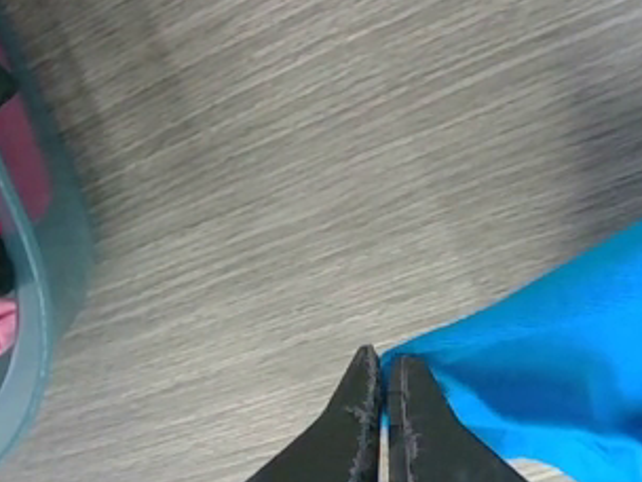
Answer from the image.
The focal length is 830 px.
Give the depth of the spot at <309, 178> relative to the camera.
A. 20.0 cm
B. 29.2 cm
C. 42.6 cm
B
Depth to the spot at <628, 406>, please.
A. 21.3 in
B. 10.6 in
B
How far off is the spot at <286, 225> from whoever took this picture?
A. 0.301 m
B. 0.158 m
A
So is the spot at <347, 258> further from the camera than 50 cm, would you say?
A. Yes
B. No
B
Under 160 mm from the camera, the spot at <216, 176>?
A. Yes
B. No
B
